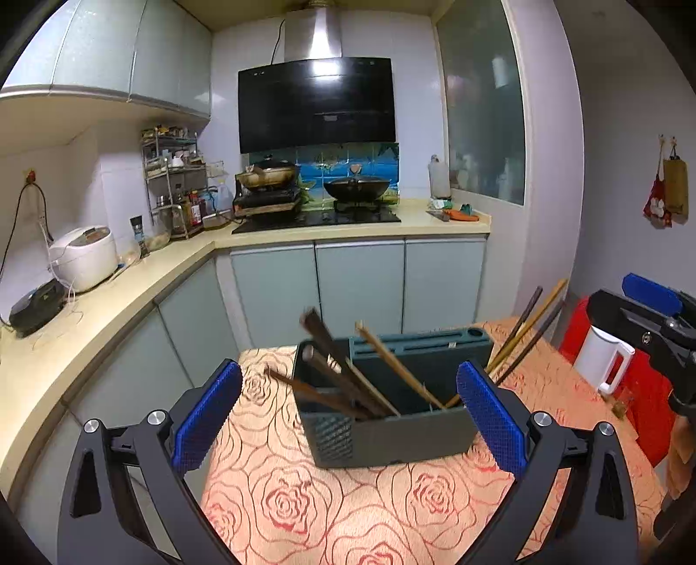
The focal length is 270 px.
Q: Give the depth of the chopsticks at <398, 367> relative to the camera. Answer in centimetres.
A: 20.1 centimetres
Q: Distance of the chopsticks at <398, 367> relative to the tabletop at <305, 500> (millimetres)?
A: 220 millimetres
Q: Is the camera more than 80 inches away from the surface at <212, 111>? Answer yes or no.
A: no
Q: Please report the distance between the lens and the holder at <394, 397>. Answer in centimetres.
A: 28.3 centimetres
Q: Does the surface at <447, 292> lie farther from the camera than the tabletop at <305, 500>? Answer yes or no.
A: yes
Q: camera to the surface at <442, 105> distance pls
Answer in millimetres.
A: 1267 millimetres
